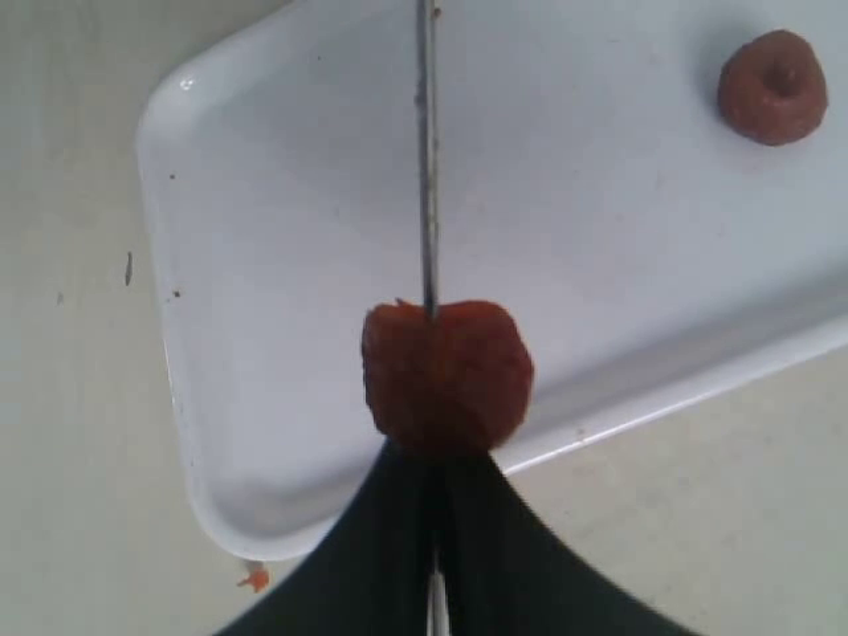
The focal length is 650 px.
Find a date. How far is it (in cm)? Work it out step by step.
Location: (771, 86)
Edges: (747, 43), (796, 141)
Size in the image = sqrt((796 - 747)**2 + (141 - 43)**2) = 110 px
True size ~ 2.9 cm
Depth = focal length * true size / size in the image = 650 * 2.9 / 110 = 17.1 cm
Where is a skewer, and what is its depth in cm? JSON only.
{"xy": [427, 159], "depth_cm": 22.0}
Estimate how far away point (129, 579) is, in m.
0.209
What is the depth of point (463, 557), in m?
0.077
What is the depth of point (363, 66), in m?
0.247
